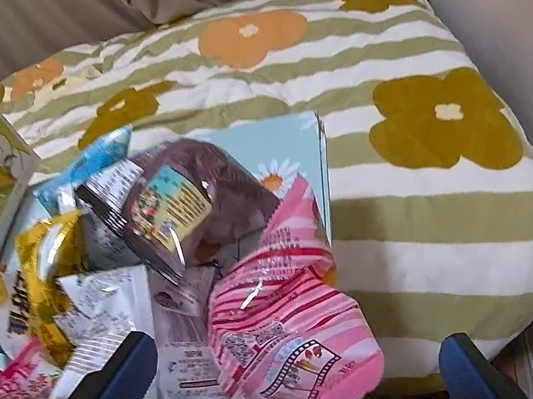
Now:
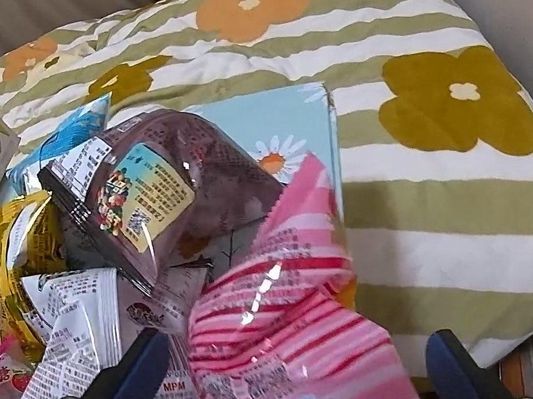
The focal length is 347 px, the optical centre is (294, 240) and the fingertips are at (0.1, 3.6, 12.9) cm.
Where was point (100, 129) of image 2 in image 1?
[125, 153]
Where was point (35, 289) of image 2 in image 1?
[73, 285]
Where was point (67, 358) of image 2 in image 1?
[107, 333]
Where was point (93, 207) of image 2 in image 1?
[129, 217]
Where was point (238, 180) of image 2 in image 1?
[245, 196]
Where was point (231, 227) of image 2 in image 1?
[238, 236]
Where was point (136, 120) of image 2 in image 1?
[161, 147]
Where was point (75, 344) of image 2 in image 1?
[113, 322]
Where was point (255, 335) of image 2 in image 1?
[261, 303]
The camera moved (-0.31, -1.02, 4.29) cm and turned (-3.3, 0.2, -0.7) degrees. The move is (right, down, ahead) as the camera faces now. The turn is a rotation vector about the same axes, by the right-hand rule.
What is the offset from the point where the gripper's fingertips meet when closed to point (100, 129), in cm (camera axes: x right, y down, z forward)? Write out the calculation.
Same point in image 1: (125, 153)
Lens distortion: too large to triangulate
Estimated depth ≈ 19.9 cm
Right of the camera ≈ -13.2 cm
Down from the camera ≈ -7.5 cm
Offset = (right, down, depth) - fingertips = (-13.2, -7.5, 19.9) - (0.1, 3.6, 12.9) = (-13.3, -11.1, 7.0) cm
Would closing now pinch that exact spot? no
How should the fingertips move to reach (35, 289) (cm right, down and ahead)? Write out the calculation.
Same point in image 1: (73, 285)
Lens distortion: too large to triangulate
Estimated depth ≈ 13.4 cm
Right of the camera ≈ -12.8 cm
Down from the camera ≈ 2.4 cm
Offset = (right, down, depth) - fingertips = (-12.8, 2.4, 13.4) - (0.1, 3.6, 12.9) = (-12.9, -1.2, 0.5) cm
Would closing now pinch that exact spot? no
